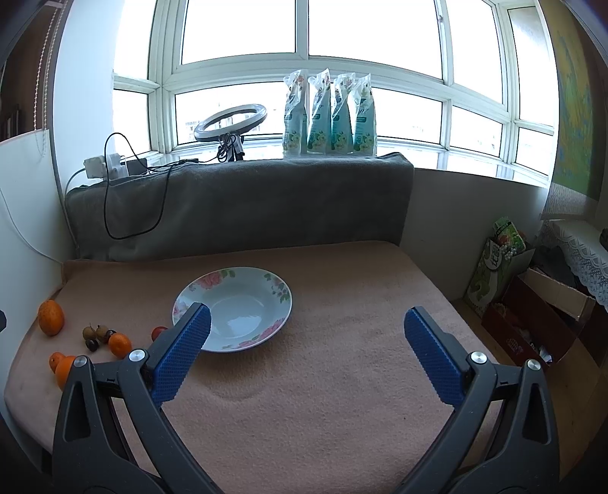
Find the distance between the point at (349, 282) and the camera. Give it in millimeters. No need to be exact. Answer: 401 mm.
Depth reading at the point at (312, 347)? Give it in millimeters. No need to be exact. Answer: 281 mm.
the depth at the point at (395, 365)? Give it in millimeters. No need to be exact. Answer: 246 mm.
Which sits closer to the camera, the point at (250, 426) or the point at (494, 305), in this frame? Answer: The point at (250, 426).
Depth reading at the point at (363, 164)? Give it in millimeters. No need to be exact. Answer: 425 mm.
